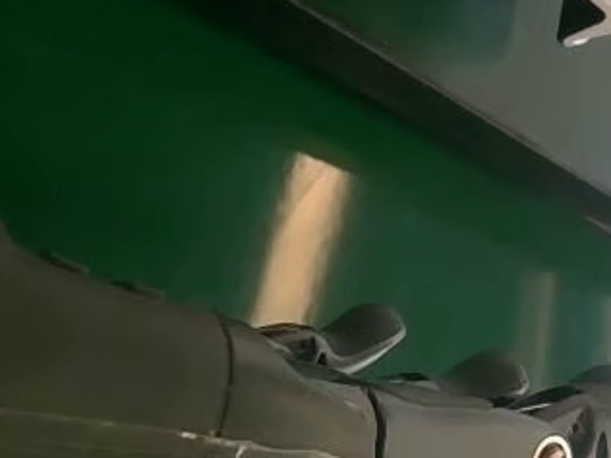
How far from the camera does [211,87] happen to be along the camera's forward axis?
11.37 inches

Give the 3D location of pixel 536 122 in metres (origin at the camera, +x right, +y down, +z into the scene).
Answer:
(0.093, -0.043, 0.326)

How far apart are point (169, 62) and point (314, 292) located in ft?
0.32

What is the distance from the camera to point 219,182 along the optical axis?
294 mm

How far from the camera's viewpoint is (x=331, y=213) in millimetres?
322

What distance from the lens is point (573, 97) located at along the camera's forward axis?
341mm

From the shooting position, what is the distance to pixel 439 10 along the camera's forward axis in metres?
0.29

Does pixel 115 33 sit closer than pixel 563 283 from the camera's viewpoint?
Yes

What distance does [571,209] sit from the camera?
15.48 inches

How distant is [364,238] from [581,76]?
0.386ft

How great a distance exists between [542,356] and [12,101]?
0.27m

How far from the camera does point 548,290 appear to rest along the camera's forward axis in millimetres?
403

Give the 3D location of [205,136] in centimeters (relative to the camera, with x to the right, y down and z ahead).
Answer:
(-3.1, -3.1, 28.9)

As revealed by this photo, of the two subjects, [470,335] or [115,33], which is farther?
[470,335]

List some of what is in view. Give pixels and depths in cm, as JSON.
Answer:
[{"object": "glossy belt", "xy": [165, 151], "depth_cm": 28.3}]

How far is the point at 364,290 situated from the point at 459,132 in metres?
0.07

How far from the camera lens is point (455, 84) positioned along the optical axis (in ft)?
0.97
